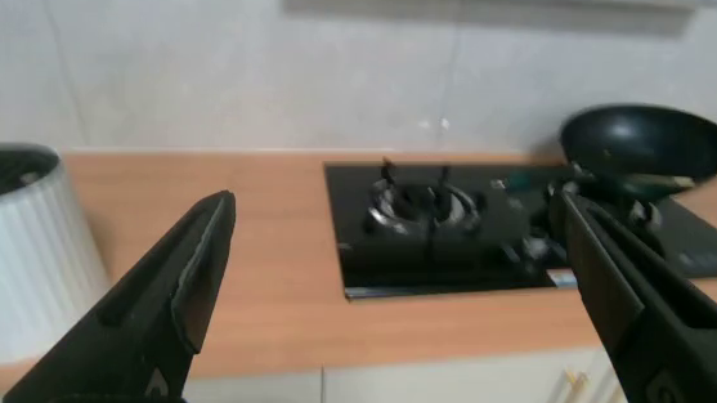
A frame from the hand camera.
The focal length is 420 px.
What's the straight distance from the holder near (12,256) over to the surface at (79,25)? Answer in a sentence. The 3D distance between the holder near (12,256) and the surface at (79,25) comes to 566mm.
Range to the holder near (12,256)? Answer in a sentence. The depth of the holder near (12,256) is 401mm.
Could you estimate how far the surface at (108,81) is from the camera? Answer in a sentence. The surface at (108,81) sits 841mm from the camera.
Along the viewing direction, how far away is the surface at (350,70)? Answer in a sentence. Seen from the camera, the surface at (350,70) lies at a depth of 885mm.
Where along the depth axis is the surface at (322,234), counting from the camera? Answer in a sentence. Seen from the camera, the surface at (322,234) lies at a depth of 689mm.
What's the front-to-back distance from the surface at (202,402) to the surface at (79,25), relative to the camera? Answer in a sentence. The surface at (79,25) is more remote from the camera than the surface at (202,402) by 305mm.
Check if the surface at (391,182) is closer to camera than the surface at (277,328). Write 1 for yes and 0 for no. 0
